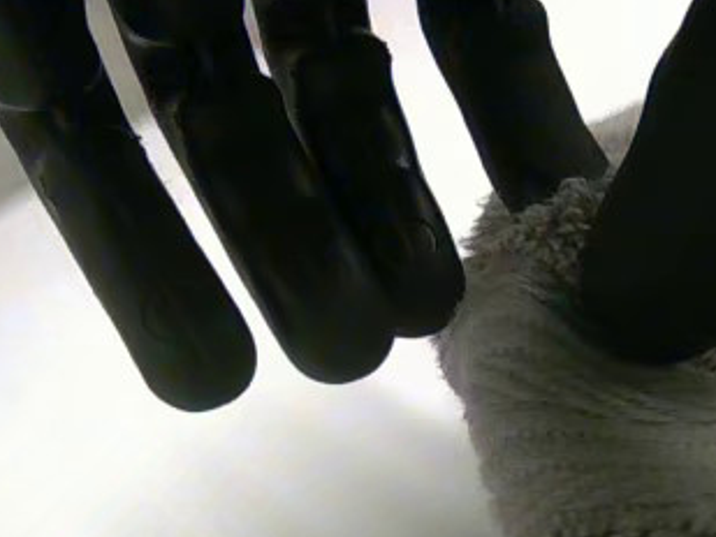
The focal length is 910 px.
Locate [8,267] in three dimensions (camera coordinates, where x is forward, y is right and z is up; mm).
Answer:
(501, -184, -1)

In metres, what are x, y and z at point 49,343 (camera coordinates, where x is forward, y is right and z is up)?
(0.391, -0.128, -0.032)

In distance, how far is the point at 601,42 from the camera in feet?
1.388

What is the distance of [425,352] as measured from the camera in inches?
10.71

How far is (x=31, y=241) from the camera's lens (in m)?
0.519

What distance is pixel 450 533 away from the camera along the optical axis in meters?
0.208

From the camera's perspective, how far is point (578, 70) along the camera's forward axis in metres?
0.407

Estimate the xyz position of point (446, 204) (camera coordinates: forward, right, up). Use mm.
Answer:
(348, 34, 23)

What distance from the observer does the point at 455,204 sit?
346 millimetres

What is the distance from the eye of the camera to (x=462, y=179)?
0.360 metres

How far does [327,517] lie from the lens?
0.230 metres

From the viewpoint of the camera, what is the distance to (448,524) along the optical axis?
8.29 inches
